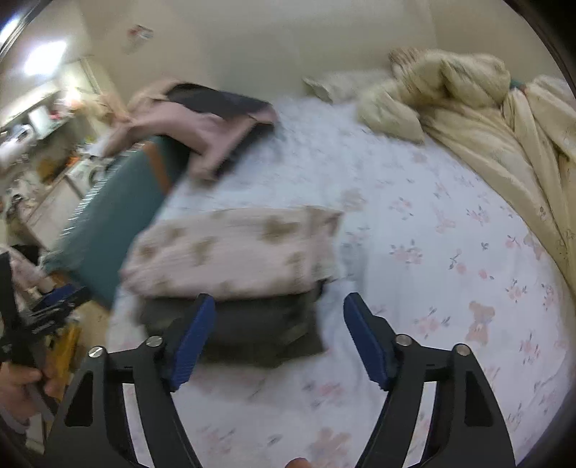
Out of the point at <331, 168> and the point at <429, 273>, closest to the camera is the point at <429, 273>.
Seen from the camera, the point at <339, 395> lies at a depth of 214 millimeters.
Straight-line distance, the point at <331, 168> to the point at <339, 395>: 473 millimeters.
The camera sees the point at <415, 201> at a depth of 363 millimeters.
